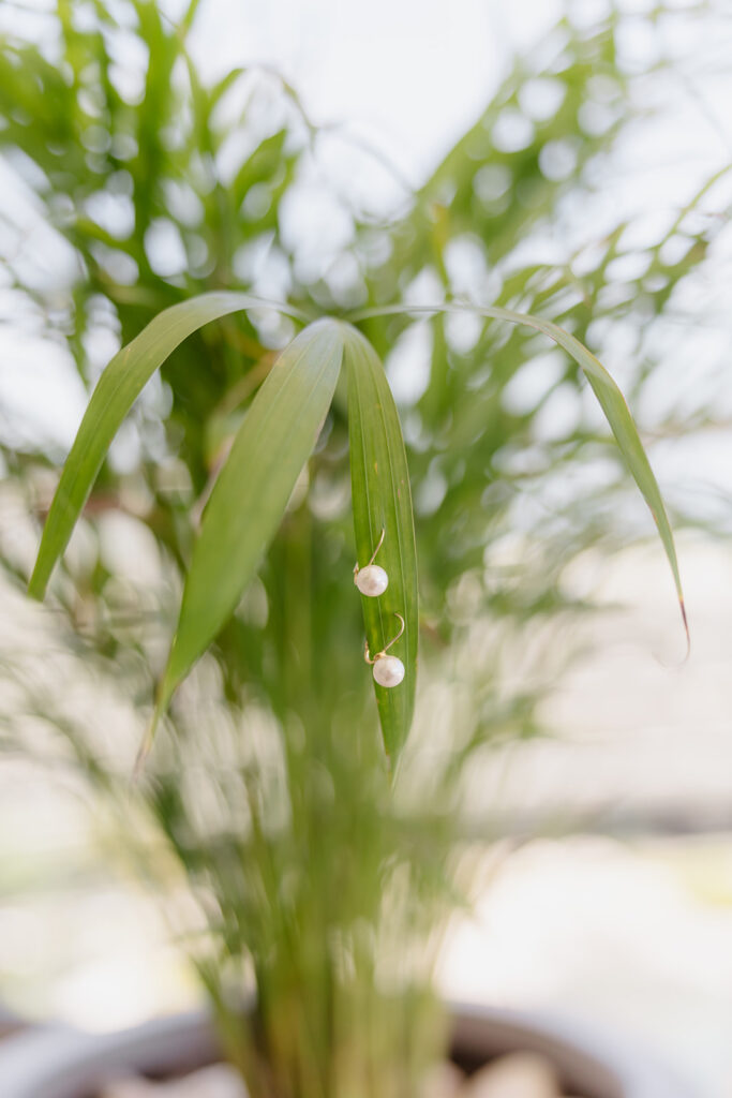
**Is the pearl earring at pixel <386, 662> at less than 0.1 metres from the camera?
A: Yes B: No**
B: No

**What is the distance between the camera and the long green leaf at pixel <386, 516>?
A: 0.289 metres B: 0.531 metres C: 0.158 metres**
A: 0.289 metres

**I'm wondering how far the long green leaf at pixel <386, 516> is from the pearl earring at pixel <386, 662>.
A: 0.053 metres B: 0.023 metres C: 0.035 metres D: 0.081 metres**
C: 0.035 metres

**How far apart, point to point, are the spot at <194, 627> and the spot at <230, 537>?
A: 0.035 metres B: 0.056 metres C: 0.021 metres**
C: 0.021 metres

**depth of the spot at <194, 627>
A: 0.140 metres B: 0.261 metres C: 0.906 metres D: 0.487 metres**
B: 0.261 metres

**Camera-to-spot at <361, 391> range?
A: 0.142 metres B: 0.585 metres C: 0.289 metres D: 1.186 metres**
C: 0.289 metres

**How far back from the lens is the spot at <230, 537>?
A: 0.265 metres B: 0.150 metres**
A: 0.265 metres

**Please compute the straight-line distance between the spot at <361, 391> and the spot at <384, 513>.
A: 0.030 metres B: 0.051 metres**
A: 0.030 metres

